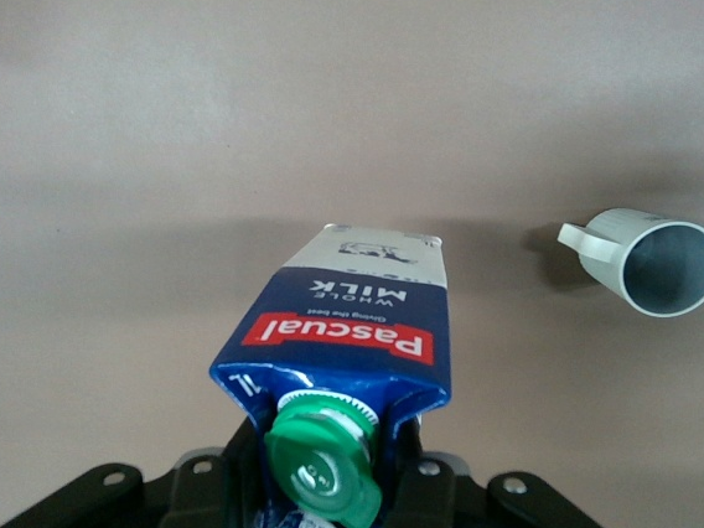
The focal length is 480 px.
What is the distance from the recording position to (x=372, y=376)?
0.13m

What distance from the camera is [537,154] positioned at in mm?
461

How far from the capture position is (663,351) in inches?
19.84

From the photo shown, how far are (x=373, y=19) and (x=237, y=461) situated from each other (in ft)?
1.38

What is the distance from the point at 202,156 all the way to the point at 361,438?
0.41 m

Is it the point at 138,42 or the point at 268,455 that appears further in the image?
the point at 138,42

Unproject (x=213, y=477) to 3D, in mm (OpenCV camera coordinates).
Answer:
(-32, 50, 112)

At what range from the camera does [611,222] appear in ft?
1.43

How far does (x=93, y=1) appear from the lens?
0.45 meters

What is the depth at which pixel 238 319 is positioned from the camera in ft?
1.72

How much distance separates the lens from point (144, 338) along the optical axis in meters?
0.54

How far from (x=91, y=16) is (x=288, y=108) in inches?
7.95

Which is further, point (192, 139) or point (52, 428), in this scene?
point (52, 428)

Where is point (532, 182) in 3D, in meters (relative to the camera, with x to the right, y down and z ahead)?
(0.178, -0.080, 0.468)

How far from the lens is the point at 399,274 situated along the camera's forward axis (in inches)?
8.30

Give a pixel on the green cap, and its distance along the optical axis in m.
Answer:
[325,455], 0.123 m

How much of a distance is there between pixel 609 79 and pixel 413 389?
1.425 ft
